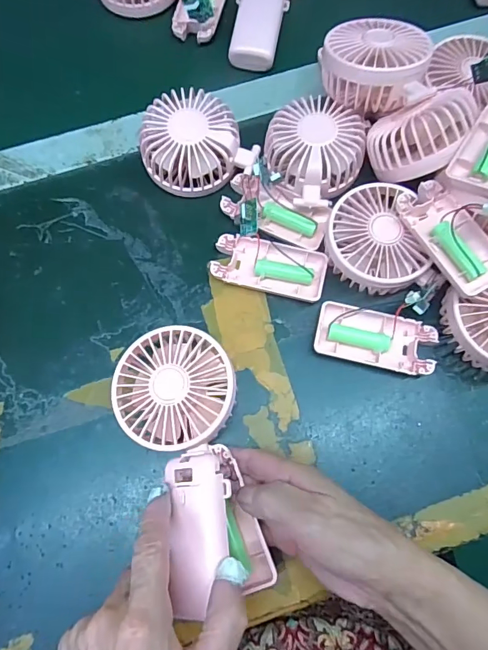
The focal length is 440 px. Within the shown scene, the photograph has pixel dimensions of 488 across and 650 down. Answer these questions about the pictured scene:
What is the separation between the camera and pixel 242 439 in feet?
1.121

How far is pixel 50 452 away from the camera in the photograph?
1.108 ft

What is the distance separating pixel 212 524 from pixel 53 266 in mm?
256

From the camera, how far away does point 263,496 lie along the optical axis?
26.8cm

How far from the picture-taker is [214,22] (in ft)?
1.495

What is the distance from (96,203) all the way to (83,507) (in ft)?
0.846

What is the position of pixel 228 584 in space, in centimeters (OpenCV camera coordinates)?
(-0.8, 14.3, 24.5)

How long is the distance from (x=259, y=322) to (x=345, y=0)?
0.490 metres

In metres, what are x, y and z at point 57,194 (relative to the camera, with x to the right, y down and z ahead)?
(-0.170, -0.119, 0.405)

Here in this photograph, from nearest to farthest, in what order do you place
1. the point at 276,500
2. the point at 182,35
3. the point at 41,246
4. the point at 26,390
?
the point at 276,500 < the point at 26,390 < the point at 41,246 < the point at 182,35

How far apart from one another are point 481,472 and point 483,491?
0.54 inches

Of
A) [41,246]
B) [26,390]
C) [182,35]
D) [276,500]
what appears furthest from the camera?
[182,35]

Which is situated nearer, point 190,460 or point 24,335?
point 190,460

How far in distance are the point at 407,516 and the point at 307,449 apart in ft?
0.281

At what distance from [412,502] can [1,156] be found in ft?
1.507

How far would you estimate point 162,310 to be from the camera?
374 millimetres

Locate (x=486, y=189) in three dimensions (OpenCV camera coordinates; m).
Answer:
(0.177, -0.099, 0.324)

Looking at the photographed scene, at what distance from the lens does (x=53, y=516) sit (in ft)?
1.070

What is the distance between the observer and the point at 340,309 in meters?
0.358

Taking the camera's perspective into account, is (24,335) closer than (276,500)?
No

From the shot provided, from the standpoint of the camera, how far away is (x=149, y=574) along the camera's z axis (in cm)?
22.9

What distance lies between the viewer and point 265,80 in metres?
0.437

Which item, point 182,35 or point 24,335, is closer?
point 24,335
